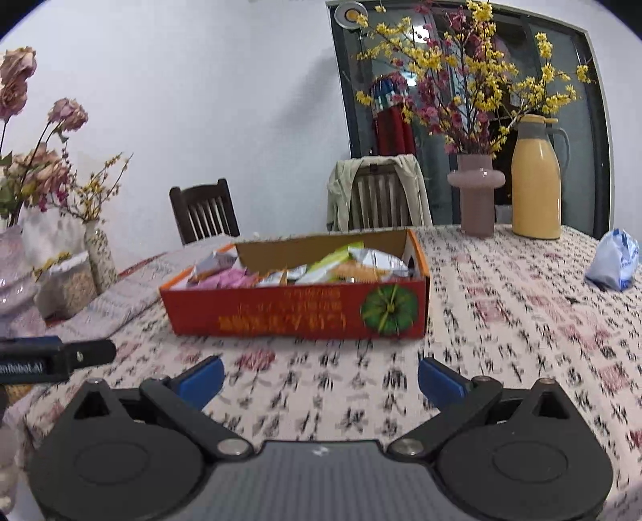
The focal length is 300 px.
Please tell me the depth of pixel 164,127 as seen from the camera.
37.2 in, roughly.

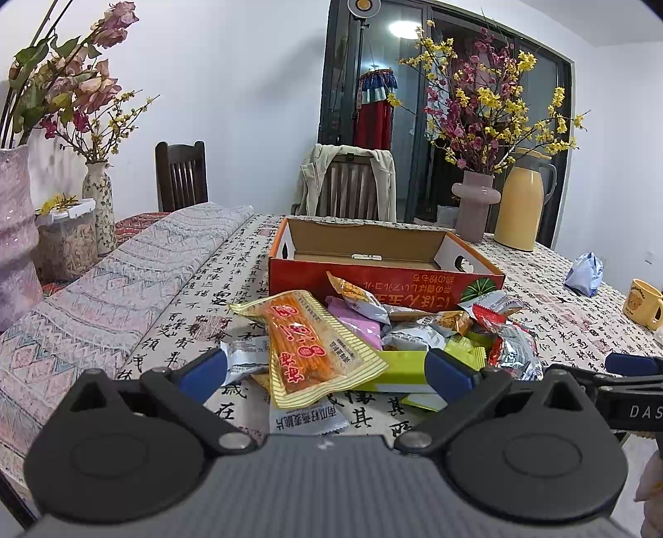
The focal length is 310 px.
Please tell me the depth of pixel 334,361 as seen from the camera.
10.0 in, roughly.

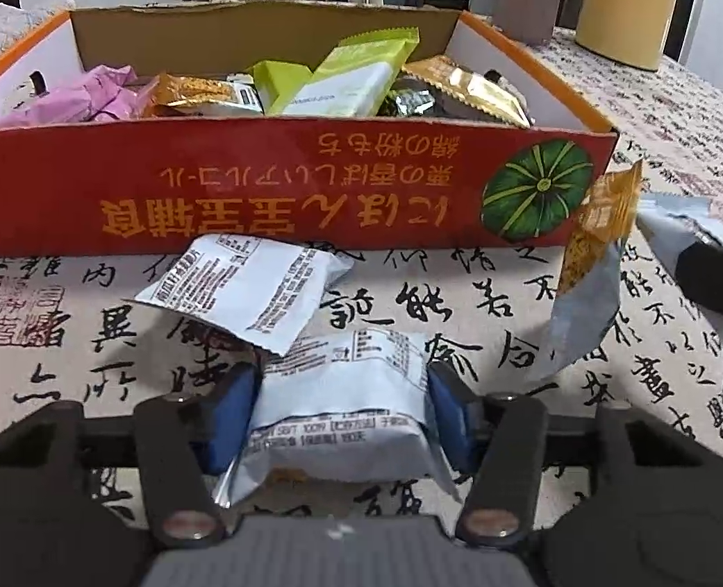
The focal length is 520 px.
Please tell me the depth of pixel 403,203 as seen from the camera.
8.9 in, roughly.

